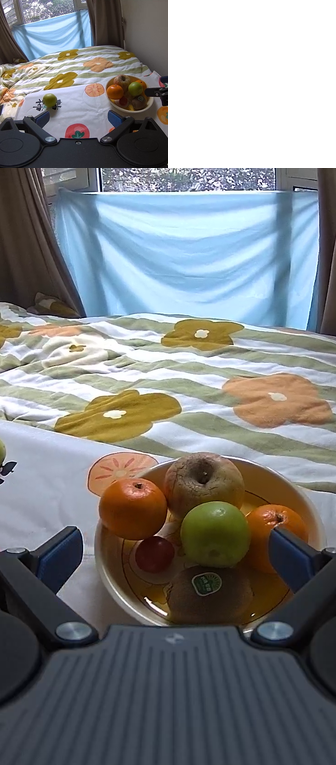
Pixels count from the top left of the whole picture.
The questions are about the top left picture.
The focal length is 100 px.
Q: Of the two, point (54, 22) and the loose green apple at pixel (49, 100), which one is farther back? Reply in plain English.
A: Comparing point (54, 22) with the loose green apple at pixel (49, 100), the object at greater depth is point (54, 22).
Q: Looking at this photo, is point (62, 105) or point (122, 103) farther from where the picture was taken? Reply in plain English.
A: Seen from the camera, of point (62, 105) and point (122, 103) the further one is point (62, 105).
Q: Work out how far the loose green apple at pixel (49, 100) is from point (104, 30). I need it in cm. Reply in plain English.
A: Between the loose green apple at pixel (49, 100) and point (104, 30), the distance is 139.1 cm.
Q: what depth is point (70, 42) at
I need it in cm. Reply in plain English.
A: Point (70, 42) is at a depth of 151.5 cm.
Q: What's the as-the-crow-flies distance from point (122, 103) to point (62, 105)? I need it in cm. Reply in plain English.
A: Between point (122, 103) and point (62, 105), the distance is 22.4 cm.
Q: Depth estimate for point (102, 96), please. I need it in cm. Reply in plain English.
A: Point (102, 96) sits 37.5 cm from the camera.
